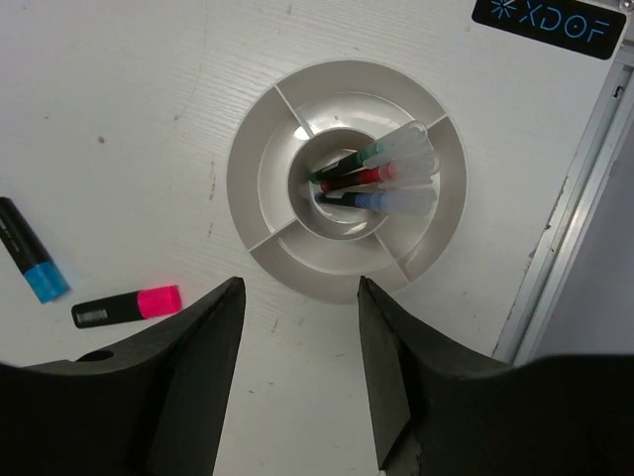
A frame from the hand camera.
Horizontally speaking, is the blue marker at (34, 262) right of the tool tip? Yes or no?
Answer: no
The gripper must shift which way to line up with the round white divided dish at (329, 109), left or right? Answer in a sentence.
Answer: To line up with the round white divided dish at (329, 109), the gripper must shift right.
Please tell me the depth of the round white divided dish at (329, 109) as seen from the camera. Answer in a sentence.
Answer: In camera coordinates, the round white divided dish at (329, 109) has a depth of 26.4cm.
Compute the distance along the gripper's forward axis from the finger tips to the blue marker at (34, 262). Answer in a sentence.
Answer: Moving straight along its axis, the tool tip reaches the level of the blue marker at (34, 262) after 12.7cm.
